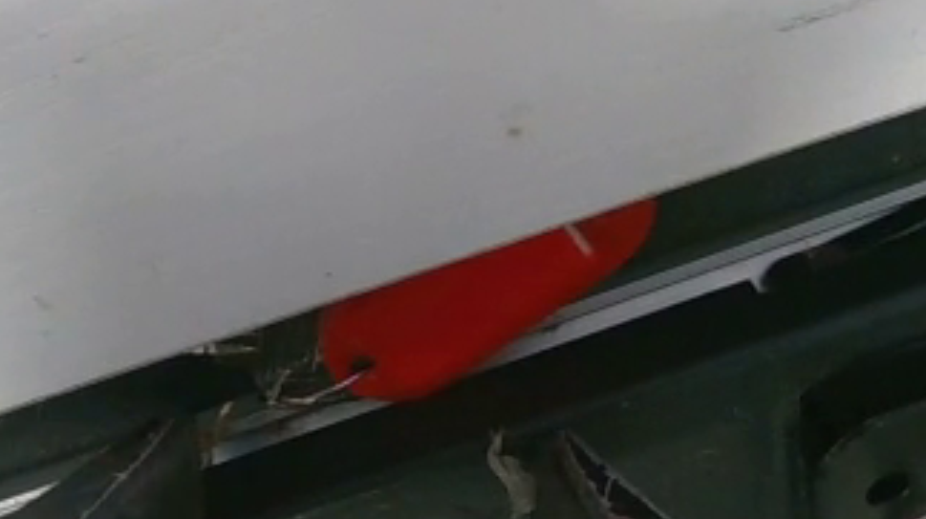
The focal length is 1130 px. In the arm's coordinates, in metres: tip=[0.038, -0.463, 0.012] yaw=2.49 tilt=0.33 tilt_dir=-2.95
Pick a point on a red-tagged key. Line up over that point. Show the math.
Red-tagged key: at (399, 339)
Going straight down, the gripper lands at: (360, 446)
Offset right in the picture ≈ 0.005 m
Offset up in the picture ≈ 0.018 m
Picture right, in the arm's axes = (cos(yaw), sin(yaw)) = (cos(2.49), sin(2.49)) = (-0.795, 0.606)
Picture up, in the arm's axes = (-sin(yaw), cos(yaw)) = (-0.606, -0.795)
Move = offset right × picture right + offset up × picture up = 0.005 × (-0.795, 0.606) + 0.018 × (-0.606, -0.795) = (-0.015, -0.011) m
Target = tip + move = (0.038, -0.463) + (-0.015, -0.011) = (0.023, -0.474) m
Distance to move = √((-0.015)² + (-0.011)²) = 0.019 m
Lined up to begin with (within 0.02 m)? 0.019 < 0.02, so yes
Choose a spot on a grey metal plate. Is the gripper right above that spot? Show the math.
Grey metal plate: at (12, 4)
Going straight down, the gripper lands at: (360, 446)
Offset right in the picture ≈ -0.030 m
Offset up in the picture ≈ 0.066 m
Picture right, in the arm's axes = (cos(yaw), sin(yaw)) = (cos(2.49), sin(2.49)) = (-0.795, 0.606)
Picture up, in the arm's axes = (-sin(yaw), cos(yaw)) = (-0.606, -0.795)
Move = offset right × picture right + offset up × picture up = -0.030 × (-0.795, 0.606) + 0.066 × (-0.606, -0.795) = (-0.016, -0.071) m
Target = tip + move = (0.038, -0.463) + (-0.016, -0.071) = (0.022, -0.534) m
Distance to move = √((-0.016)² + (-0.071)²) = 0.073 m
Lined up (within 0.02 m)? 0.073 ≥ 0.02, so no
